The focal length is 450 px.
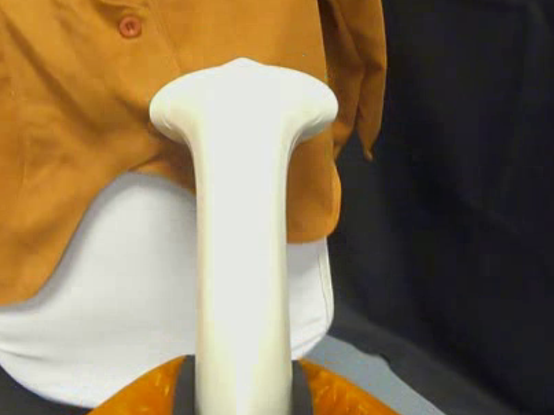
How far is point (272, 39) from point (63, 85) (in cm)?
15.5

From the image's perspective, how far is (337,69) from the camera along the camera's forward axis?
0.41m

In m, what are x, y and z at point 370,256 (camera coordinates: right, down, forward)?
(0.234, 0.142, 1.107)

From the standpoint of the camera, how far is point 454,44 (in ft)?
2.24

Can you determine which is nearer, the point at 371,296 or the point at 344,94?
the point at 344,94

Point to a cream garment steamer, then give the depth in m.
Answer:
(242, 238), 0.143 m

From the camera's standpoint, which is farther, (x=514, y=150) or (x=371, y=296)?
(x=371, y=296)

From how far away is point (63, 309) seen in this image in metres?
0.33

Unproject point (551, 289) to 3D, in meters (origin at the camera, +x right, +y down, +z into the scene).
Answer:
(0.474, 0.170, 0.663)

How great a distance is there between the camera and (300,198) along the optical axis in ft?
1.21

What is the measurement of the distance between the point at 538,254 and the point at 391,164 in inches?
16.15

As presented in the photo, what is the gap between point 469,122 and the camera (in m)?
0.73

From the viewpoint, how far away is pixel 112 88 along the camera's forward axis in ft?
0.94

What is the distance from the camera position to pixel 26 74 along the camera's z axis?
269 millimetres

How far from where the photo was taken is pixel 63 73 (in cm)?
27.0

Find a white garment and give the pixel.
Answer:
[139,293]

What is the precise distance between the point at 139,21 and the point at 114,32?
0.02 metres

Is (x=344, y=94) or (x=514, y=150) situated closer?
(x=344, y=94)

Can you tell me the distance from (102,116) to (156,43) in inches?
2.76
